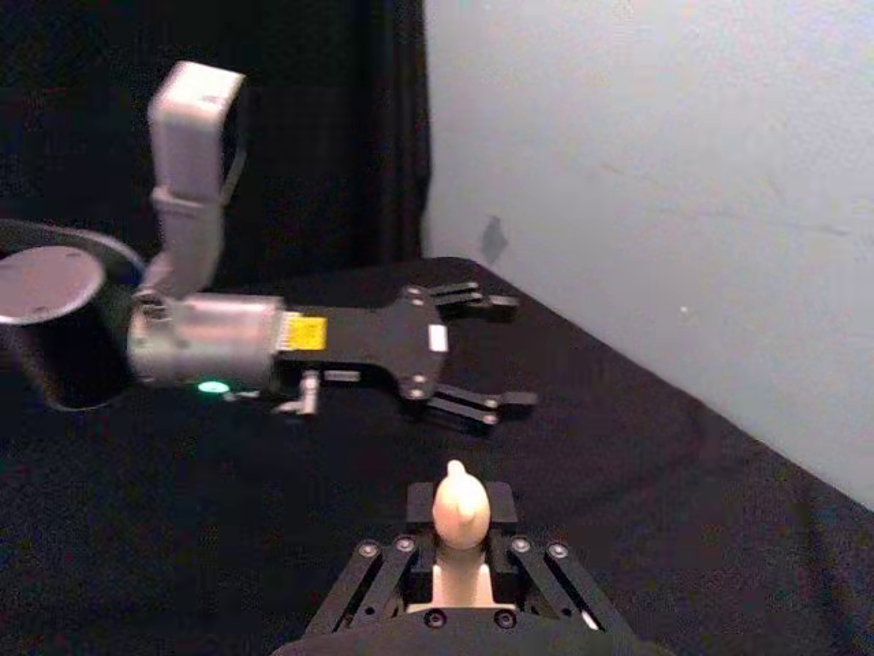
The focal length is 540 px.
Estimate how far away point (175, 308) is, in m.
0.282
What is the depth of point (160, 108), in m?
0.191
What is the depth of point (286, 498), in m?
0.385
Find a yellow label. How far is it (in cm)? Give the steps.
Position in the image: (305, 331)
Endpoints: (286, 332), (326, 334)
Size in pixels = √((326 - 286)² + (334 - 332)²) = 40 px
Real size ≈ 2.3 cm
Depth = focal length × real size / size in pixels = 540 × 2.3 / 40 = 31.1 cm
